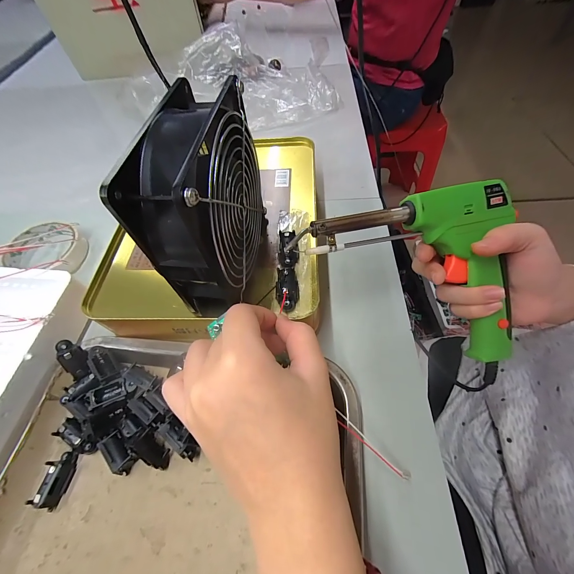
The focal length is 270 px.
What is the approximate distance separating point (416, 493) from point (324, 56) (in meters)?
0.72

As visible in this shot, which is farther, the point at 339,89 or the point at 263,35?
the point at 263,35

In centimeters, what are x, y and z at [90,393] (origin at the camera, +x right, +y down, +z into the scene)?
(-16.0, 8.7, 22.1)

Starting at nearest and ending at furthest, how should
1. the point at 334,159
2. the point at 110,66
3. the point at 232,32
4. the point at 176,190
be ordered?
the point at 176,190 < the point at 334,159 < the point at 232,32 < the point at 110,66

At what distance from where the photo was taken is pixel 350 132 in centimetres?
42.5

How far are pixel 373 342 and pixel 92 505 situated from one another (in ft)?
0.82

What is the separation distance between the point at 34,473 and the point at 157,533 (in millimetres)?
109

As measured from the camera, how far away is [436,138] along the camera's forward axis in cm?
91.9

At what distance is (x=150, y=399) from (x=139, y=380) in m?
0.02

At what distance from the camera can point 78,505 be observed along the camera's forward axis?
0.650 ft

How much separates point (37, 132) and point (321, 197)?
578mm

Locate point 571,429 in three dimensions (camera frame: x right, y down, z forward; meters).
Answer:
(0.226, 0.113, 0.216)

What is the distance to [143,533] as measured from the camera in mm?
187

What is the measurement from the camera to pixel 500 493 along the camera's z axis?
27.7cm

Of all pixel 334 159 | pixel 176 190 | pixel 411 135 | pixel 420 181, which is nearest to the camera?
pixel 176 190

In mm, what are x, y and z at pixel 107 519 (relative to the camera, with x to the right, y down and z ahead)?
(-127, 165, 192)

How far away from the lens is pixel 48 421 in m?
0.22

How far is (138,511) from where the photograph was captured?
0.19 meters

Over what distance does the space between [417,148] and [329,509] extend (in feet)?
3.61

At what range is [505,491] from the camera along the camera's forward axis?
276 millimetres

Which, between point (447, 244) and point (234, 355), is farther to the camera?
point (447, 244)

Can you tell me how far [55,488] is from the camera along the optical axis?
19.9cm

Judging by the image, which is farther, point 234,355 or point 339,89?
point 339,89
